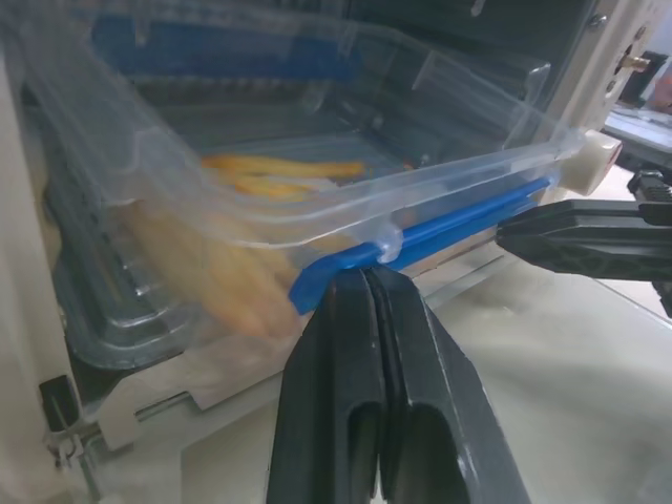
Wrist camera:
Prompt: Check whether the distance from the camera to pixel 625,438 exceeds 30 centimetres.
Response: no

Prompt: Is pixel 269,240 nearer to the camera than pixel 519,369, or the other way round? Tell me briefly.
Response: Pretty sure it's pixel 269,240.

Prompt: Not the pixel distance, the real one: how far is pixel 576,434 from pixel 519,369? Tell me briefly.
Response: Roughly 3.8 centimetres in a straight line.

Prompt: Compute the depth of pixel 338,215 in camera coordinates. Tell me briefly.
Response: Approximately 9.5 centimetres.

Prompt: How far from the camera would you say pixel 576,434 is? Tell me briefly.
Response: 19.4 centimetres, roughly.

